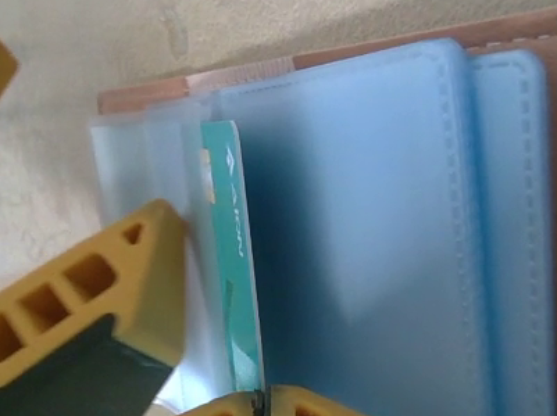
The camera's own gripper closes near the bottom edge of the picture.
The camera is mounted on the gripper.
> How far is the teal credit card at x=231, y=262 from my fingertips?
0.027 m
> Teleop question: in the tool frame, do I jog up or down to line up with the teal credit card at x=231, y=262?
up
